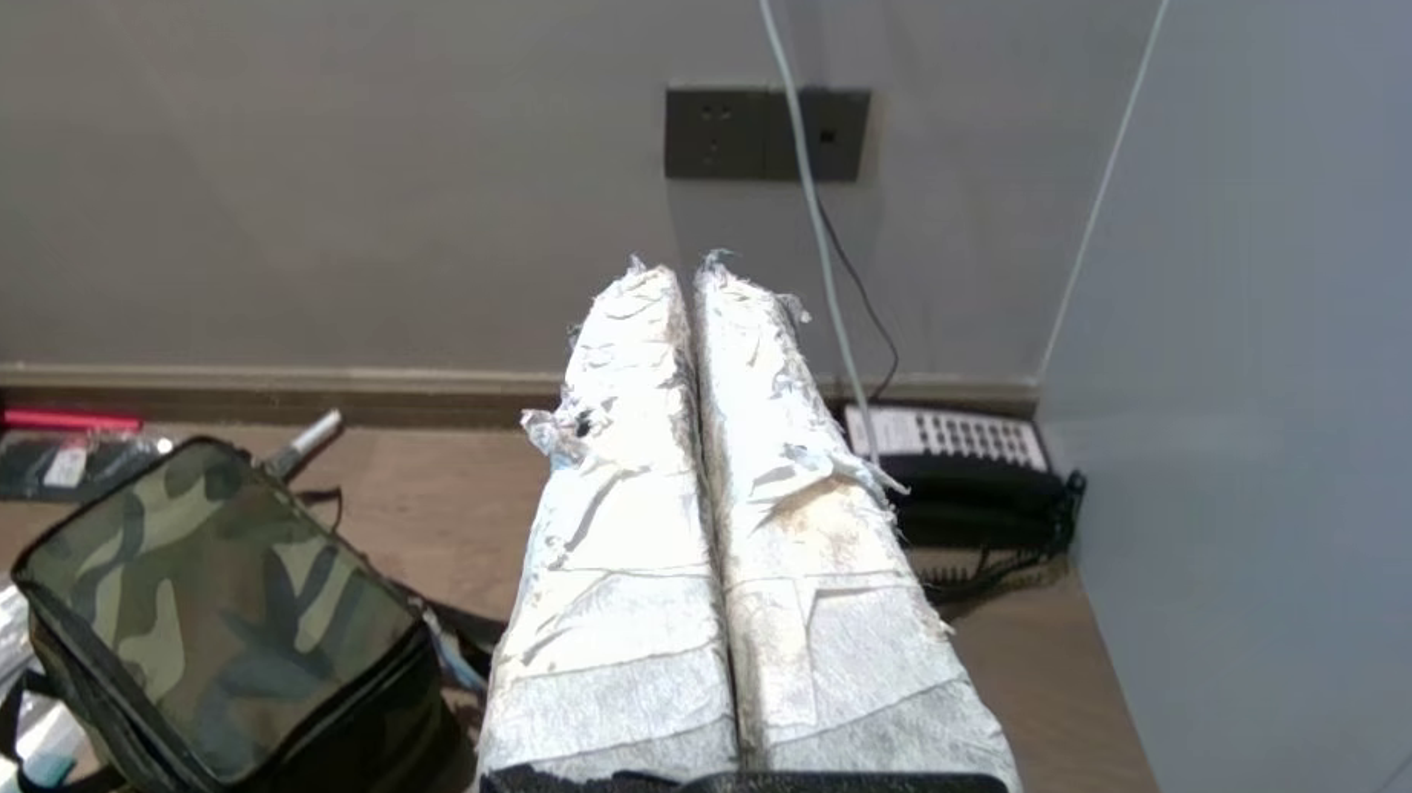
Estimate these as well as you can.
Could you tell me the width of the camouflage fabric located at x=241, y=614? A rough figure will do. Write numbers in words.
One hundred seventy-nine millimetres
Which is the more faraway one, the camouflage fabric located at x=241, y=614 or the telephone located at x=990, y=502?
The telephone
